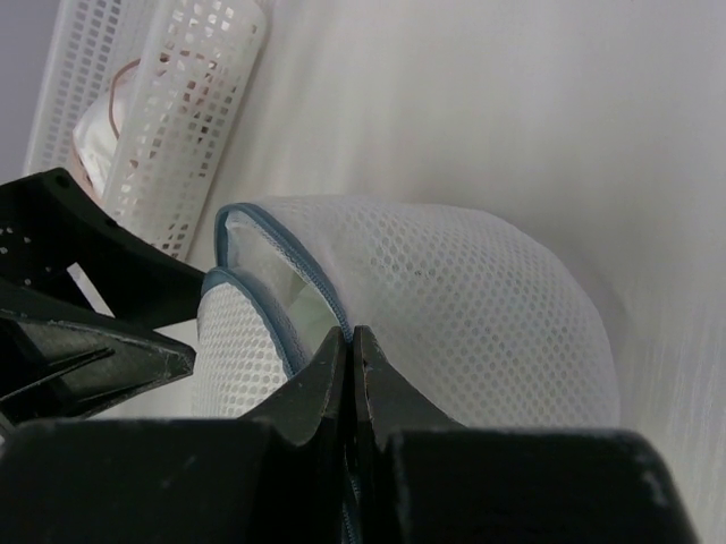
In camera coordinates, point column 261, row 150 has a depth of 38.7 centimetres.
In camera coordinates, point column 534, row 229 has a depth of 22.6 centimetres.
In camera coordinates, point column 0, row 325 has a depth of 18.4 centimetres.
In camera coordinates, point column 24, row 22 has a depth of 63.1 centimetres.
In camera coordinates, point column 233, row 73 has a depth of 38.2 centimetres.
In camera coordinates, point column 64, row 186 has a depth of 23.4 centimetres.
